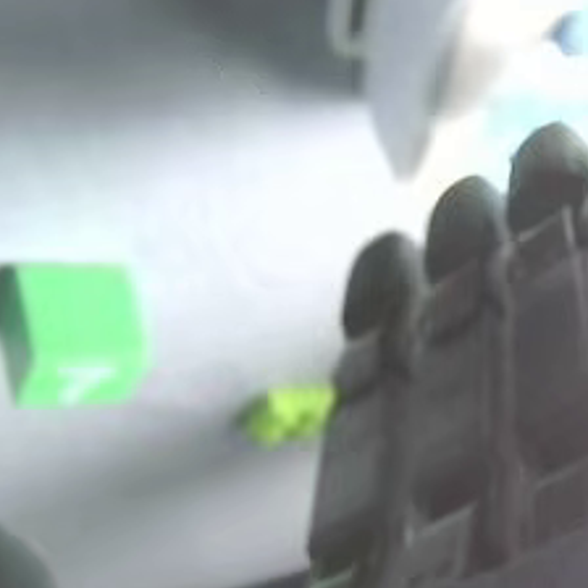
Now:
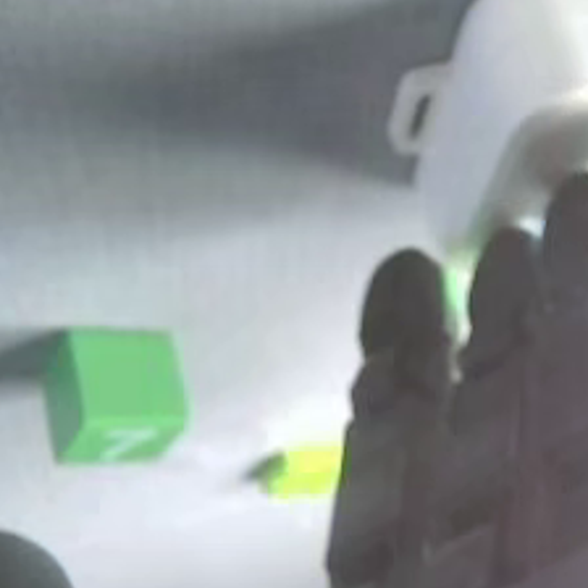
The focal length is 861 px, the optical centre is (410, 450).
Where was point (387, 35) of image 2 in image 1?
out of view
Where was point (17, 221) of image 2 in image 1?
out of view
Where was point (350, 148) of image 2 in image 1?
[286, 52]
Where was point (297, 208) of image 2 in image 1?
[241, 122]
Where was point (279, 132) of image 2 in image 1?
[208, 35]
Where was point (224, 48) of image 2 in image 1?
out of view
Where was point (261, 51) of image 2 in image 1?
out of view
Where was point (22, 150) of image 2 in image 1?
out of view
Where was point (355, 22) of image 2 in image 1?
out of view
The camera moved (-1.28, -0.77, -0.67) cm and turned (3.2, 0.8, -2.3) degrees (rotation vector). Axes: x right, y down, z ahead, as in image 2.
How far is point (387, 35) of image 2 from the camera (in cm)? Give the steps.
In image 1: out of view, so can't triangulate
Depth ≈ 17.6 cm
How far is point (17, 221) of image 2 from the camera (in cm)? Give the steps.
In image 1: out of view, so can't triangulate
Depth ≈ 19.6 cm
